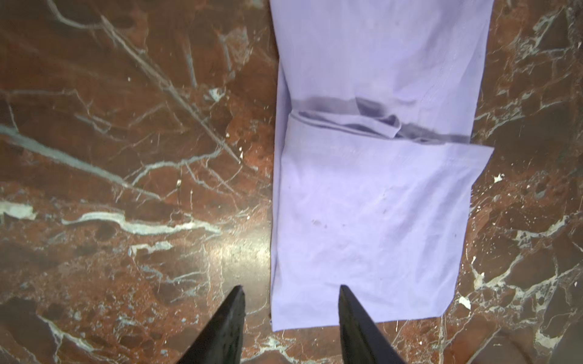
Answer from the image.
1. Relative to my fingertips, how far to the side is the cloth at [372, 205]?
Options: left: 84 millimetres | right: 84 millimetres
right: 84 millimetres
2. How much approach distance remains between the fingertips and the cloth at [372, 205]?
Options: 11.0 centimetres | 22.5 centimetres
11.0 centimetres
